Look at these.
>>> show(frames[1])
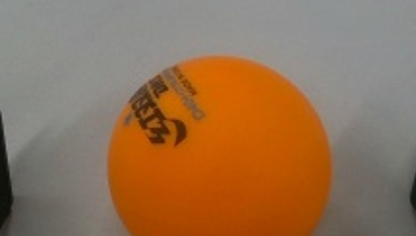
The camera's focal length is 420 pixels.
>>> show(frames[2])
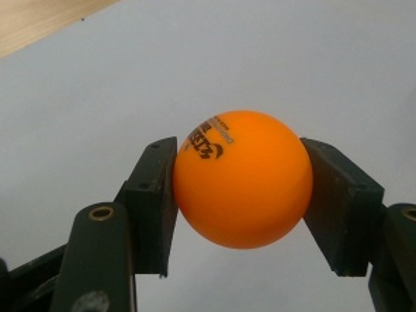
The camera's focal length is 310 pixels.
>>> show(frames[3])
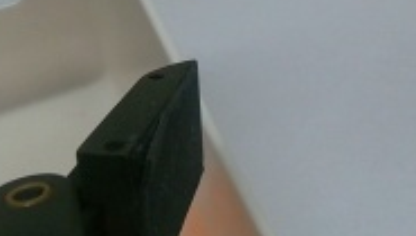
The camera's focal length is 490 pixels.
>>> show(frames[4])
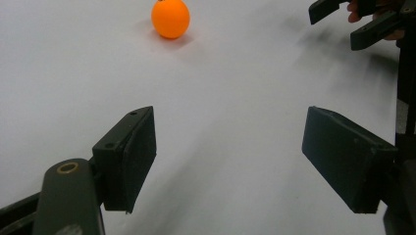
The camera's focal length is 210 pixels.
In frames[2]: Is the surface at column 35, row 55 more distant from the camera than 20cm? Yes
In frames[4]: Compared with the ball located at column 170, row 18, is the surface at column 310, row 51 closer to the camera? No
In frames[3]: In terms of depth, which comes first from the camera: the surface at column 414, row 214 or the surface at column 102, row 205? Going with the surface at column 102, row 205.
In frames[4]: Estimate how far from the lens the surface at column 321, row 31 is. Roughly 32cm from the viewpoint.
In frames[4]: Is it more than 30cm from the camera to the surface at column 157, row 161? No
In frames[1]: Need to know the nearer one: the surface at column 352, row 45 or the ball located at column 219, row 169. Looks like the ball located at column 219, row 169.
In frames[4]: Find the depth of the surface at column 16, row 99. Roughly 16cm from the viewpoint.
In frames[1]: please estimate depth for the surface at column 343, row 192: Approximately 10cm.
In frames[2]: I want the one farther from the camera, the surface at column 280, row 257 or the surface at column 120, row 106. The surface at column 120, row 106 lies farther out.
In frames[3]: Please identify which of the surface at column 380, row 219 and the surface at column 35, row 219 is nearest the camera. The nearer one is the surface at column 35, row 219.
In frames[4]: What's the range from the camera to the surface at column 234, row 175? Roughly 15cm from the viewpoint.
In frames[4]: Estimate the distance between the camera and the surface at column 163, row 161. I'd say 15cm.
